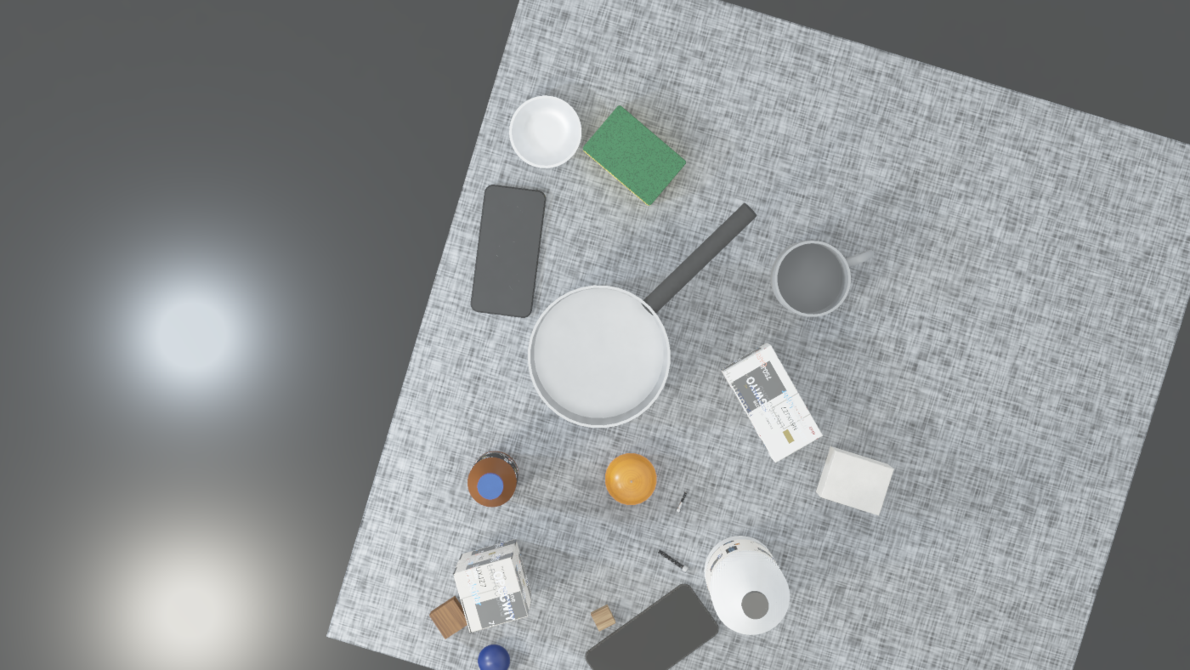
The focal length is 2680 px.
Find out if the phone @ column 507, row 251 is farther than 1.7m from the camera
yep

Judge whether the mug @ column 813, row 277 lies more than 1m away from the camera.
yep

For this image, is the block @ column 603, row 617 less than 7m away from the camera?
yep

